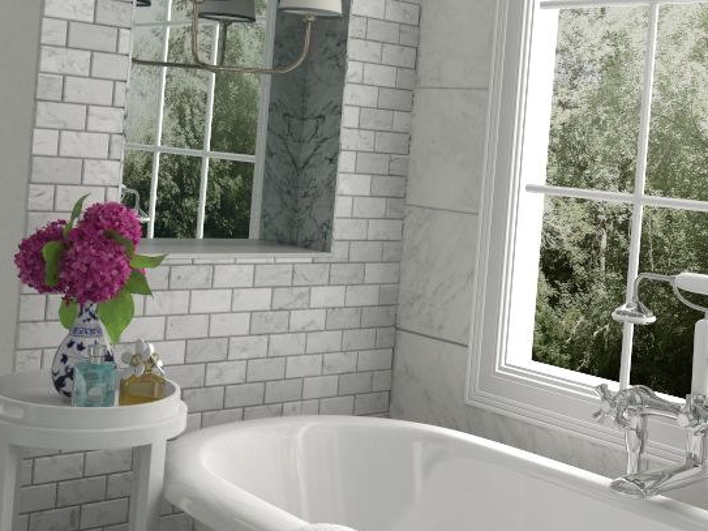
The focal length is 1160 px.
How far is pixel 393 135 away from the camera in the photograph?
3.53 m

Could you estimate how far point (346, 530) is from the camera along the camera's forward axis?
2161 mm

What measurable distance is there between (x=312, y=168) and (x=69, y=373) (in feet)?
3.73

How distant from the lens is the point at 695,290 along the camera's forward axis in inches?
102

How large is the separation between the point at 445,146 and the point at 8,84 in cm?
125

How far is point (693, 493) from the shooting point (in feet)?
9.19

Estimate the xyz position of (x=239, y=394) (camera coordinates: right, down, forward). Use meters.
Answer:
(-0.32, 0.36, 3.30)

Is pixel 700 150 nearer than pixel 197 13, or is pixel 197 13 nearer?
pixel 197 13

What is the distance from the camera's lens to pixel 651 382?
9.03 m

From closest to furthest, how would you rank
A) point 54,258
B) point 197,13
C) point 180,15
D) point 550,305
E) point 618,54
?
1. point 54,258
2. point 197,13
3. point 180,15
4. point 618,54
5. point 550,305

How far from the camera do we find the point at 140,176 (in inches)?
127

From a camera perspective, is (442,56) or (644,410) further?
(442,56)

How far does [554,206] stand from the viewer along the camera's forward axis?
9.77 meters

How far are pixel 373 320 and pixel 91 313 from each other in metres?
1.12

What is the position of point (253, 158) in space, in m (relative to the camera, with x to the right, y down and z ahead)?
(-0.30, -0.32, 3.45)

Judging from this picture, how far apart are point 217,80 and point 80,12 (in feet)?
1.85

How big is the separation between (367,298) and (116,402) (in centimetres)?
105

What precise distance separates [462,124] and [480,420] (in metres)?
0.86

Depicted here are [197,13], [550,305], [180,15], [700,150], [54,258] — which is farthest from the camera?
[550,305]

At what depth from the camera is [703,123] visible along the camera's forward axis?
28.2 feet

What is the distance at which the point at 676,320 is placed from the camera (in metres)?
8.84

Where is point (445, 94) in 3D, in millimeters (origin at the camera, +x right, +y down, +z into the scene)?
(275, -515, 3453)

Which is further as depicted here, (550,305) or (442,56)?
(550,305)
